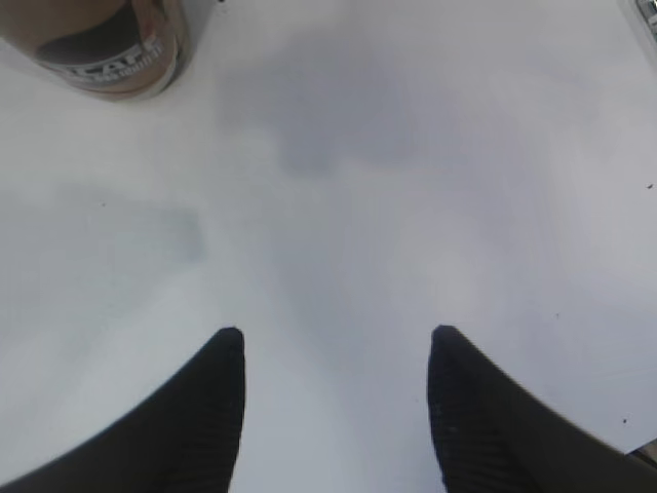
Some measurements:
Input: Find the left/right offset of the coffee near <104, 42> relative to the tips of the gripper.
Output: Left 0.069 meters
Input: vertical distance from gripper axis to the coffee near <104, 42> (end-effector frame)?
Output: Up 0.070 meters
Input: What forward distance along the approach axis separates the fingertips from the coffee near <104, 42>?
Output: Approx. 0.058 meters
